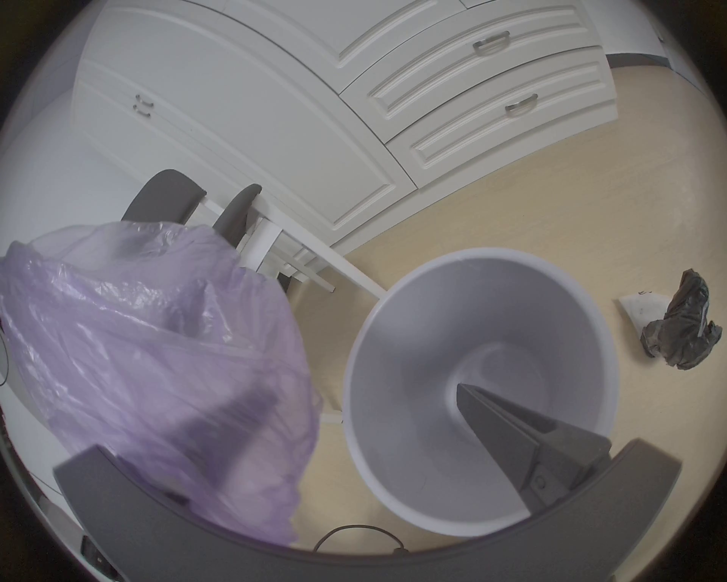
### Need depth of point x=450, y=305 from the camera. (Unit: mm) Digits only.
227

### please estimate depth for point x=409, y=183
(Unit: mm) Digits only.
571

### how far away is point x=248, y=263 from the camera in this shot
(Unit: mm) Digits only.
292

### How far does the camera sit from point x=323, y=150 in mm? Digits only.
498

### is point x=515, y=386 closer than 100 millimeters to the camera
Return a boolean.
false

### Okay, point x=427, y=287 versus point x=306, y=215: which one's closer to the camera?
point x=427, y=287

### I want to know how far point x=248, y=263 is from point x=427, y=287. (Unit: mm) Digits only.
275

